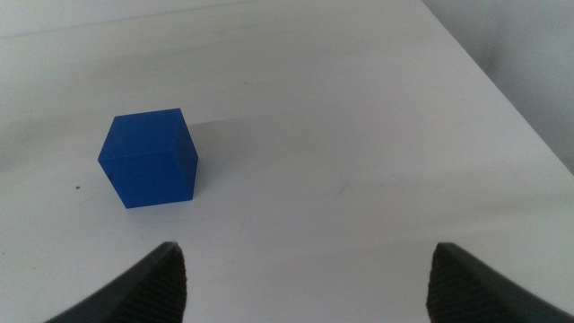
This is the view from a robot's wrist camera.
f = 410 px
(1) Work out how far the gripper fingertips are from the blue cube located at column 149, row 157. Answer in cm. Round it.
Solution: The separation between the fingertips and the blue cube located at column 149, row 157 measures 19 centimeters.
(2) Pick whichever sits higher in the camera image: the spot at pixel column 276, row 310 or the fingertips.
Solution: The fingertips are higher in the camera image.
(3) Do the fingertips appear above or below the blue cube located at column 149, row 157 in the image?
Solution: The fingertips appear below the blue cube located at column 149, row 157 in the image.
